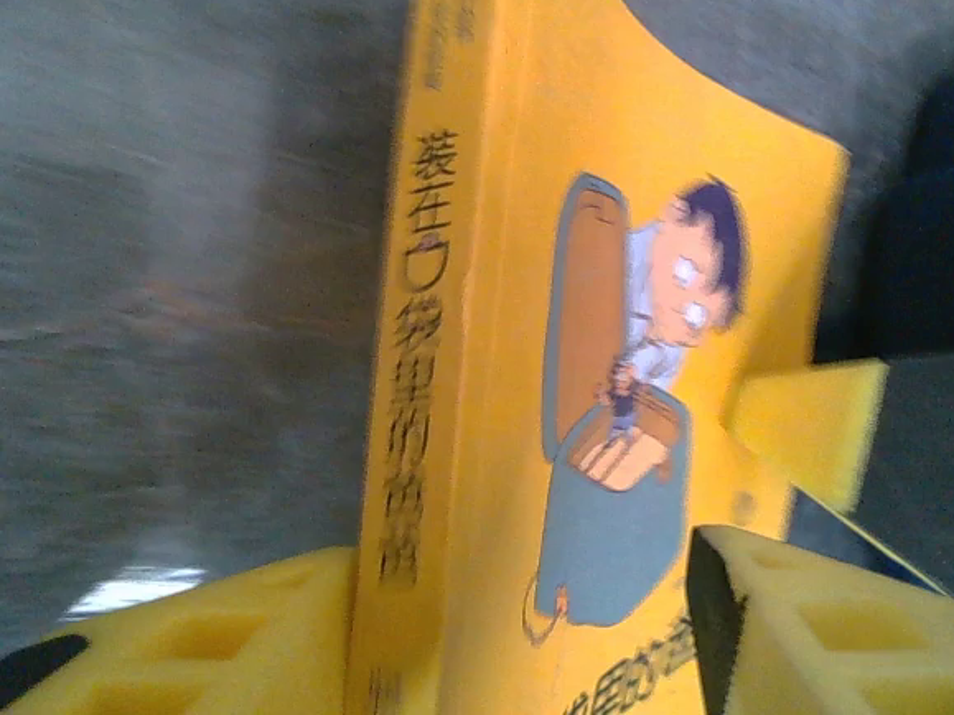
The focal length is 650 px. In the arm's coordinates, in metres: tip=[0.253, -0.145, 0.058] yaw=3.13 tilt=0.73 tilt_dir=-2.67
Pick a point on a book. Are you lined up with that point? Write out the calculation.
Book: at (605, 249)
Where the gripper would land if lowered straight down: (382, 469)
Error right in the image ≈ 0.036 m
Error up in the image ≈ 0.043 m
Image right, in the arm's axes = (cos(yaw), sin(yaw)) = (cos(3.13), sin(3.13)) = (-1.000, 0.012)
Image up, in the arm's axes = (-sin(yaw), cos(yaw)) = (-0.012, -1.000)
Move = error right · image right + error up · image up = 0.036 · (-1.000, 0.012) + 0.043 · (-0.012, -1.000) = (-0.037, -0.043) m
Target = tip + move = (0.253, -0.145) + (-0.037, -0.043) = (0.216, -0.188) m
Length of the move = √((-0.037)² + (-0.043)²) = 0.057 m
Lined up (within 0.02 m)? 0.057 ≥ 0.02, so no
